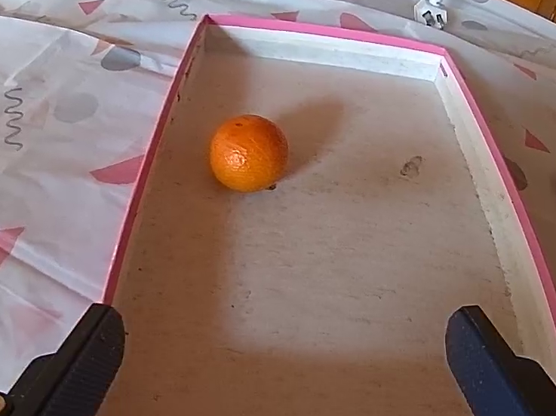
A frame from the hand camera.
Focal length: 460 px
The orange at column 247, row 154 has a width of 0.037 metres.
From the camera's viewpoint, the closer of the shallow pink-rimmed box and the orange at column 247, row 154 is the shallow pink-rimmed box.
